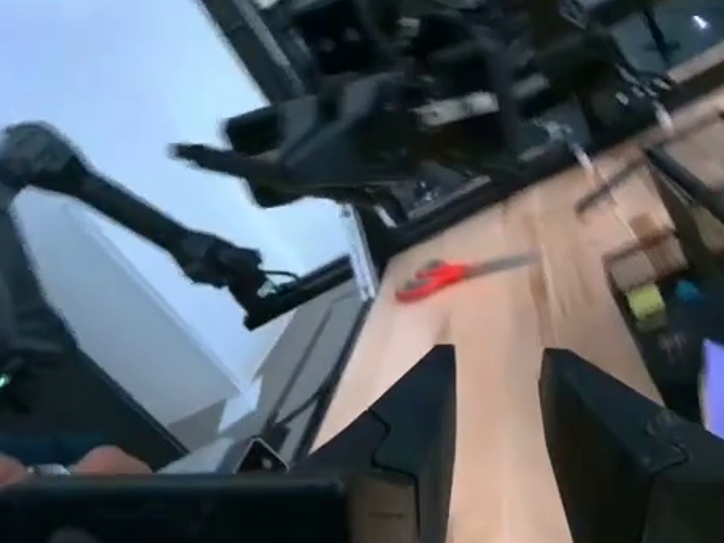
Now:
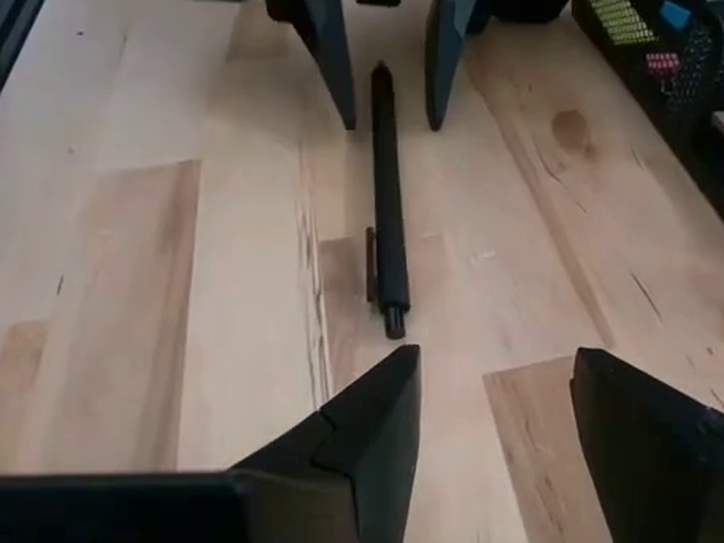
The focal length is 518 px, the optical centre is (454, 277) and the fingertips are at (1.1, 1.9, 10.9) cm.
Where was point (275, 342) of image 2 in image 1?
out of view
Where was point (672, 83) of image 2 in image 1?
[670, 355]
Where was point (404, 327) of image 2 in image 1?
out of view
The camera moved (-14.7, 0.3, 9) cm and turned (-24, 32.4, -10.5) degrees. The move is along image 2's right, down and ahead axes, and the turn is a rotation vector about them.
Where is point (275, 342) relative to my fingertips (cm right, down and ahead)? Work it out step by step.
Same point in image 1: out of view, so can't triangulate
Depth by eye ≈ 16.3 cm
Right of the camera = (x − centre x) × depth ÷ focal length = (275 − 454) × 16.3 ÷ 518 = -5.6 cm
Down from the camera = (y − centre y) × depth ÷ focal length = (342 − 277) × 16.3 ÷ 518 = 2.0 cm
From the fingertips = (right, down, depth) − fingertips = (-5.6, 2.0, 16.3) − (1.1, 1.9, 10.9) = (-6.7, 0.1, 5.4) cm
If I closed now, would that point be between the fingertips? no
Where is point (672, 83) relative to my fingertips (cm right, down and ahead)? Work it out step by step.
Same point in image 1: (670, 355)
Lens distortion: small
Corrected for the turn = (670, 355) rotated by (24, -32.4, 10.5) degrees = (367, 141)
Shift in x = 367 − 672 = -305 px
Pixels from centre = 367 − 454 = -87 px
Depth = (focal length × move right − pixels from centre × move ahead) ÷ shift = (518 × (-14.7) − (-87) × 9) ÷ (-305) = (-7614.6 − (-783)) ÷ (-305) = -6831.6 ÷ (-305) = 22.4 cm
Right of the camera = (x − centre x) × depth ÷ focal length = (672 − 454) × 22.4 ÷ 518 = 9.4 cm
Down from the camera = (y − centre y) × depth ÷ focal length = (83 − 277) × 22.4 ÷ 518 = -8.4 cm
From the fingertips = (right, down, depth) − fingertips = (9.4, -8.4, 22.4) − (1.1, 1.9, 10.9) = (8.3, -10.3, 11.5) cm
If I closed now, would that point be between the fingertips? no
